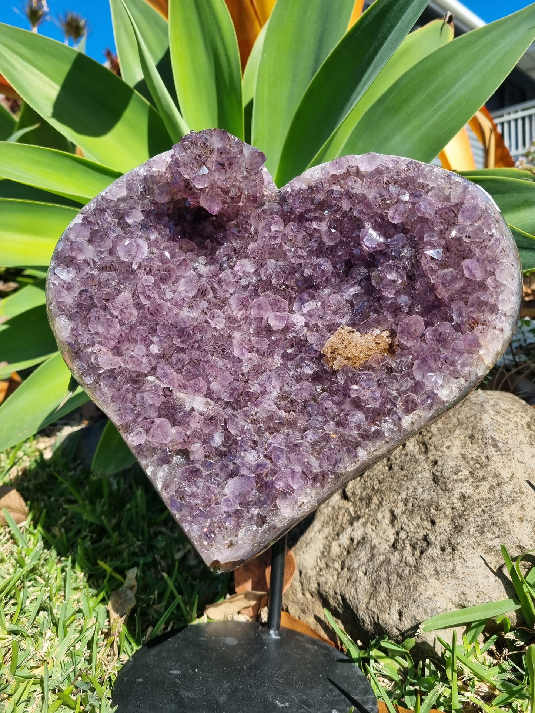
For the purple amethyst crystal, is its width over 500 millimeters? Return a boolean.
false

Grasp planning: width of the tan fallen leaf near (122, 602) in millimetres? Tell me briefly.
Something like 18 millimeters.

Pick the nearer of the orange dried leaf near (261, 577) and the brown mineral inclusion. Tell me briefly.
Looks like the brown mineral inclusion.

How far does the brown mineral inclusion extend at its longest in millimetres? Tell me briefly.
35 millimeters.

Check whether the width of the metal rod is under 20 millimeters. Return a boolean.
true

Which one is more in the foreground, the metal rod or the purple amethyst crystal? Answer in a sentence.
That's the purple amethyst crystal.

